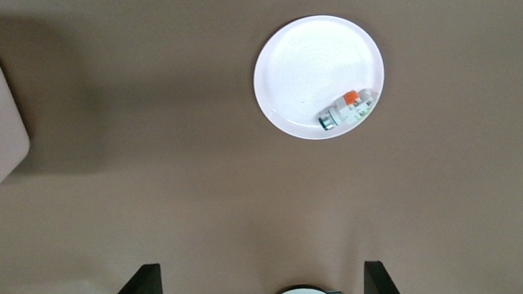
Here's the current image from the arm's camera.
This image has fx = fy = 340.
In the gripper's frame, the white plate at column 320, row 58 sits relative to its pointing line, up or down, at 5.6 inches up.
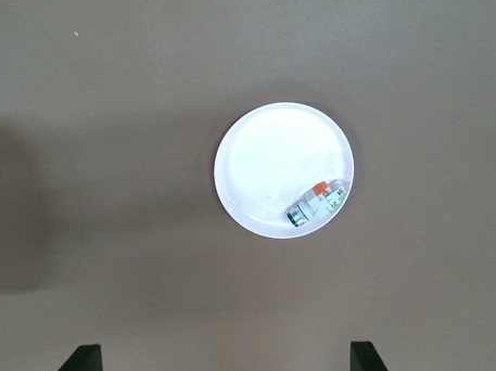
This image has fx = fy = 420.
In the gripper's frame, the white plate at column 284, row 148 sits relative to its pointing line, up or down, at 3.1 inches up.
